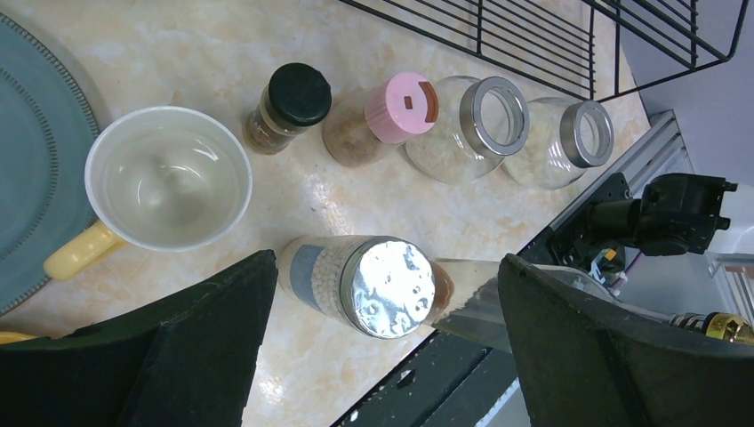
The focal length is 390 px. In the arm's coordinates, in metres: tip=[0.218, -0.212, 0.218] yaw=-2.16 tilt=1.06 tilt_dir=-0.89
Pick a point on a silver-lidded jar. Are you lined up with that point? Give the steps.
Silver-lidded jar: at (373, 283)
Going straight down, the gripper lands at: (270, 259)
Error right in the image ≈ 0.024 m
Error up in the image ≈ -0.011 m
Image right, in the arm's axes = (cos(yaw), sin(yaw)) = (cos(-2.16), sin(-2.16)) = (-0.556, -0.831)
Image up, in the arm's axes = (-sin(yaw), cos(yaw)) = (0.831, -0.556)
Move = error right × image right + error up × image up = 0.024 × (-0.556, -0.831) + (-0.011) × (0.831, -0.556) = (-0.022, -0.014) m
Target = tip + move = (0.218, -0.212) + (-0.022, -0.014) = (0.196, -0.226) m
Distance to move = √((-0.022)² + (-0.014)²) = 0.026 m
Lined up (within 0.02 m)? 0.026 ≥ 0.02, so no
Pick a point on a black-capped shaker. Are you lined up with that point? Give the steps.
Black-capped shaker: at (288, 106)
Going straight down, the gripper lands at: (270, 259)
Error right in the image ≈ -0.016 m, after correcting for the viewing angle (in raw pixels, the point is right of the landing spot)
Error up in the image ≈ 0.095 m
Image right, in the arm's axes = (cos(yaw), sin(yaw)) = (cos(-2.16), sin(-2.16)) = (-0.556, -0.831)
Image up, in the arm's axes = (-sin(yaw), cos(yaw)) = (0.831, -0.556)
Move = error right × image right + error up × image up = -0.016 × (-0.556, -0.831) + 0.095 × (0.831, -0.556) = (0.088, -0.040) m
Target = tip + move = (0.218, -0.212) + (0.088, -0.040) = (0.306, -0.252) m
Distance to move = √(0.088² + (-0.040)²) = 0.097 m
Lined up (within 0.02 m)? 0.097 ≥ 0.02, so no
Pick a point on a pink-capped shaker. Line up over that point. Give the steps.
Pink-capped shaker: at (392, 110)
Going straight down, the gripper lands at: (270, 259)
Error right in the image ≈ 0.058 m
Error up in the image ≈ 0.106 m
Image right, in the arm's axes = (cos(yaw), sin(yaw)) = (cos(-2.16), sin(-2.16)) = (-0.556, -0.831)
Image up, in the arm's axes = (-sin(yaw), cos(yaw)) = (0.831, -0.556)
Move = error right × image right + error up × image up = 0.058 × (-0.556, -0.831) + 0.106 × (0.831, -0.556) = (0.056, -0.107) m
Target = tip + move = (0.218, -0.212) + (0.056, -0.107) = (0.274, -0.319) m
Distance to move = √(0.056² + (-0.107)²) = 0.121 m
Lined up already (within 0.02 m)? 0.121 ≥ 0.02, so no
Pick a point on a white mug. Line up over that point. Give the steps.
White mug: at (164, 178)
Going straight down, the gripper lands at: (270, 259)
Error right in the image ≈ -0.084 m
Error up in the image ≈ 0.063 m
Image right, in the arm's axes = (cos(yaw), sin(yaw)) = (cos(-2.16), sin(-2.16)) = (-0.556, -0.831)
Image up, in the arm's axes = (-sin(yaw), cos(yaw)) = (0.831, -0.556)
Move = error right × image right + error up × image up = -0.084 × (-0.556, -0.831) + 0.063 × (0.831, -0.556) = (0.099, 0.035) m
Target = tip + move = (0.218, -0.212) + (0.099, 0.035) = (0.317, -0.177) m
Distance to move = √(0.099² + 0.035²) = 0.105 m
Lined up already (within 0.02 m)? 0.105 ≥ 0.02, so no
